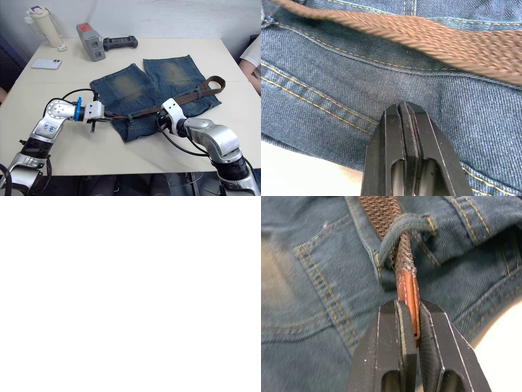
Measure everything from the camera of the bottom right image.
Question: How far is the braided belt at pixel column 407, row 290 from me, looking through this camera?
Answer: Approx. 10.7cm

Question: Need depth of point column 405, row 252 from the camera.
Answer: Approx. 11.8cm

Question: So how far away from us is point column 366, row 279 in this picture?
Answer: Approx. 14.2cm

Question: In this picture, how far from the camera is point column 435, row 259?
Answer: Approx. 12.1cm

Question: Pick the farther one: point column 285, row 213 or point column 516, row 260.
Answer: Point column 285, row 213

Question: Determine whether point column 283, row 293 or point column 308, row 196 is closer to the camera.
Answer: Point column 283, row 293

